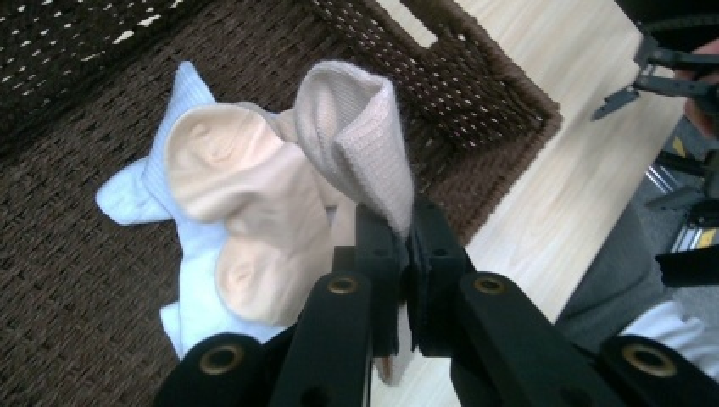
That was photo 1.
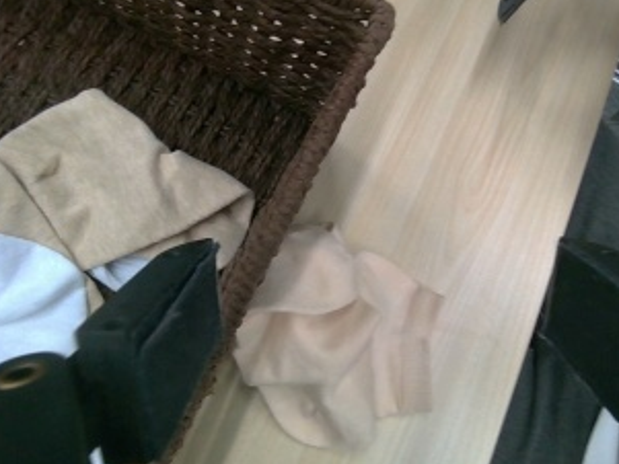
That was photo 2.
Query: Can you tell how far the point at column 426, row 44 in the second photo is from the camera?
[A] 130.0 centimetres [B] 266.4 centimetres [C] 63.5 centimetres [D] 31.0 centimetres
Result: [D] 31.0 centimetres
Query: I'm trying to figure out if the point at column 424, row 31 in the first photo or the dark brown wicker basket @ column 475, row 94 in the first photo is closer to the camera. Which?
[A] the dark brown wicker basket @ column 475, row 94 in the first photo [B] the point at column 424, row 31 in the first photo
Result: [A] the dark brown wicker basket @ column 475, row 94 in the first photo
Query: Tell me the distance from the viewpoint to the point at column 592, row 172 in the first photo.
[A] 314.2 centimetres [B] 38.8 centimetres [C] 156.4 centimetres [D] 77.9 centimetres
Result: [B] 38.8 centimetres
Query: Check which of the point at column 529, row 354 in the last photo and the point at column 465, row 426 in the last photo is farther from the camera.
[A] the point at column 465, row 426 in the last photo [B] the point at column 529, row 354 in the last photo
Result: [B] the point at column 529, row 354 in the last photo
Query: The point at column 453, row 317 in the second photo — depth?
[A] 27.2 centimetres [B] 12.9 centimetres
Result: [A] 27.2 centimetres
